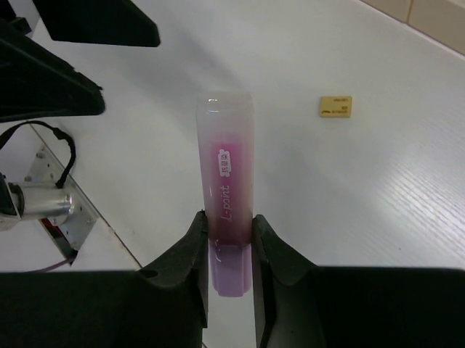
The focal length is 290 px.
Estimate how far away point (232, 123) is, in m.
0.110
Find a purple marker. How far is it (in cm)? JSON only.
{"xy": [225, 112], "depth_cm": 10.9}
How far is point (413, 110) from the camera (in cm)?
28.9
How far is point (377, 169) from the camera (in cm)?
30.5
